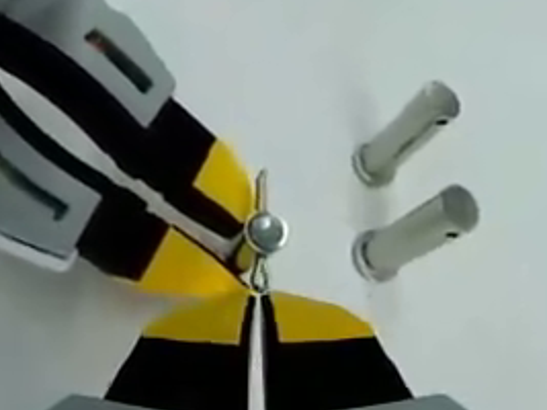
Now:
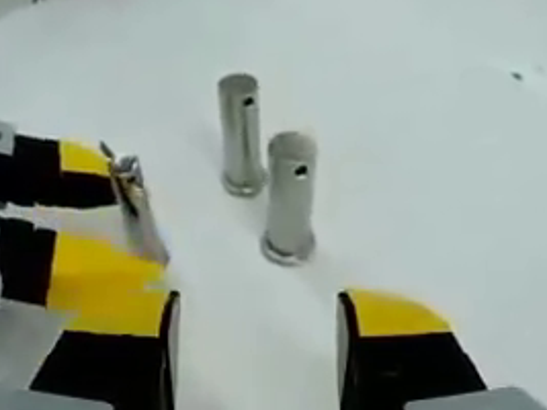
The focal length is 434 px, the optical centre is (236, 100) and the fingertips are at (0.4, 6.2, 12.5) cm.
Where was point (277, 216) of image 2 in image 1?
[393, 240]
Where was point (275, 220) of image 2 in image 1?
[387, 240]
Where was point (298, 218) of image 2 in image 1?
[407, 254]
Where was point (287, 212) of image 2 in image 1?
[405, 246]
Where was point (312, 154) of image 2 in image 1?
[472, 225]
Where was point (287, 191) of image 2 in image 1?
[424, 236]
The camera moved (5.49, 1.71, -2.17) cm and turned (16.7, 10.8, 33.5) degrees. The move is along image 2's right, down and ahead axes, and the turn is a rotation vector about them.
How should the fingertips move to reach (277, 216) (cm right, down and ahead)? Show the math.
In image 1: (393, 240)
Lens distortion: too large to triangulate
Estimated depth ≈ 18.3 cm
Right of the camera = (x - centre x) * depth / focal length = (277 - 236) * 18.3 / 434 = 1.7 cm
Down from the camera = (y - centre y) * depth / focal length = (216 - 100) * 18.3 / 434 = 4.9 cm
From the fingertips = (right, down, depth) - fingertips = (1.7, 4.9, 18.3) - (0.4, 6.2, 12.5) = (1.3, -1.3, 5.8) cm
Between the fingers? no
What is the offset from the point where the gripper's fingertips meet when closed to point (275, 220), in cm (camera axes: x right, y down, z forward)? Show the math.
In image 1: (387, 240)
Lens distortion: too large to triangulate
Estimated depth ≈ 18.5 cm
Right of the camera = (x - centre x) * depth / focal length = (275 - 236) * 18.5 / 434 = 1.7 cm
Down from the camera = (y - centre y) * depth / focal length = (220 - 100) * 18.5 / 434 = 5.1 cm
From the fingertips = (right, down, depth) - fingertips = (1.7, 5.1, 18.5) - (0.4, 6.2, 12.5) = (1.3, -1.1, 6.0) cm
Between the fingers? no
